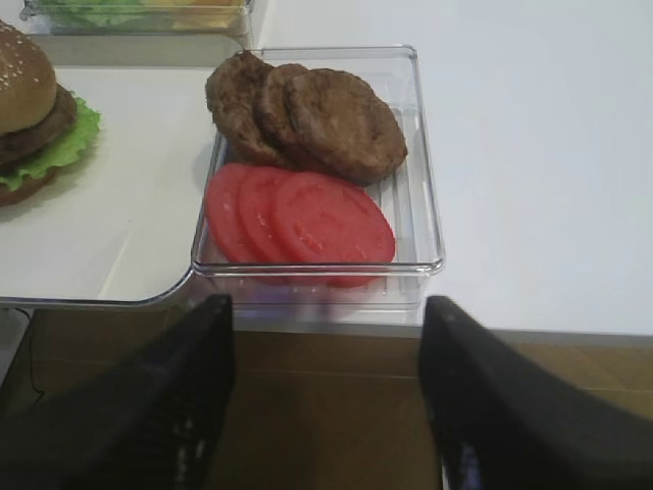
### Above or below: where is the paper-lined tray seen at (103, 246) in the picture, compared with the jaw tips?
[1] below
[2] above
2

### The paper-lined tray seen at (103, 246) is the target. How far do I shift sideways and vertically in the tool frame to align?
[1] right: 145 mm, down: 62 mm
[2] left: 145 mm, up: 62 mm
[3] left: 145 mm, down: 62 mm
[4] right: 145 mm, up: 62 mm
3

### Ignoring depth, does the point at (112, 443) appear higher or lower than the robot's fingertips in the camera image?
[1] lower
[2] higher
1

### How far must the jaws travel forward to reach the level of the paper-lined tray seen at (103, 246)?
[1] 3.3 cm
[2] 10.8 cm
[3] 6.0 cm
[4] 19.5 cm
4

